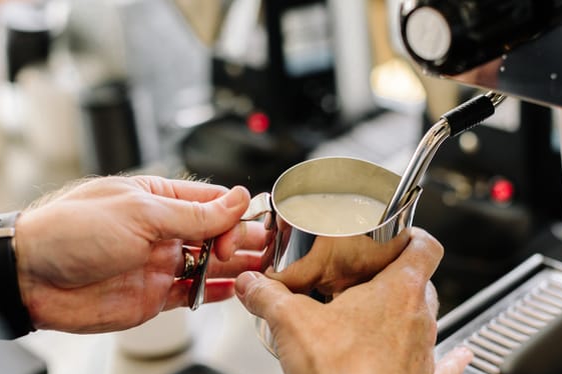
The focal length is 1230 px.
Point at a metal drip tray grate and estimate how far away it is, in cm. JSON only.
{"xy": [515, 329], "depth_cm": 78.5}
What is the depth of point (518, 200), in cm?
104.1
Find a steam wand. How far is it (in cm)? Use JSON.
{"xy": [435, 141], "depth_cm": 68.3}
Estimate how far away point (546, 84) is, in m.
0.669
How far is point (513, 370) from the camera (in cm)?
72.0
